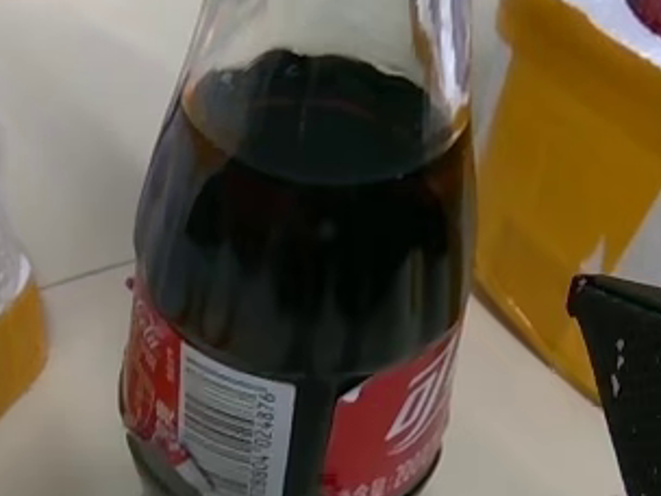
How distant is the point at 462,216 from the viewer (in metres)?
0.121

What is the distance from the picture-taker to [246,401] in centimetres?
11.9

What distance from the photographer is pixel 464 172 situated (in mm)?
120

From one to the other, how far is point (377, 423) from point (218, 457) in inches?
0.95

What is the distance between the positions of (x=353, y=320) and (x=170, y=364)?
29 mm

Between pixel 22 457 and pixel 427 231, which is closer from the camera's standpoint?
pixel 427 231

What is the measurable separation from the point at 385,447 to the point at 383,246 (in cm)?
3.5

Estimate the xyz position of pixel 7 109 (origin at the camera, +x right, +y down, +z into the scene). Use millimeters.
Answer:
(-130, -56, 331)

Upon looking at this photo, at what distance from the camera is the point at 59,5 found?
15.10 inches

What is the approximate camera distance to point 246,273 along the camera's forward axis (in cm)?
11.1

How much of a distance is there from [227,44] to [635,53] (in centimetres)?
11.2

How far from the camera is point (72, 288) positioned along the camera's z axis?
10.30 inches

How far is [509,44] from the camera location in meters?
0.216

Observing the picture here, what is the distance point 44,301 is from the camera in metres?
0.255

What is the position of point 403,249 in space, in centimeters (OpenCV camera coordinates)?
(0.9, 0.0, 11.1)

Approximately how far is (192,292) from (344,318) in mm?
21

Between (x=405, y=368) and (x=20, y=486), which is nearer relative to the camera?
(x=405, y=368)

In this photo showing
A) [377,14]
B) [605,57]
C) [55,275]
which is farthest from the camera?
[55,275]

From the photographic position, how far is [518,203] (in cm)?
23.3

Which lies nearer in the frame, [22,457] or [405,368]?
[405,368]

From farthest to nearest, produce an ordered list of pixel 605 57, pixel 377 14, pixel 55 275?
pixel 55 275, pixel 605 57, pixel 377 14

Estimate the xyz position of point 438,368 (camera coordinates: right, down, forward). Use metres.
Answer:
(0.015, 0.017, 0.127)

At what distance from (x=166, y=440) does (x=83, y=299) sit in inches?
5.40
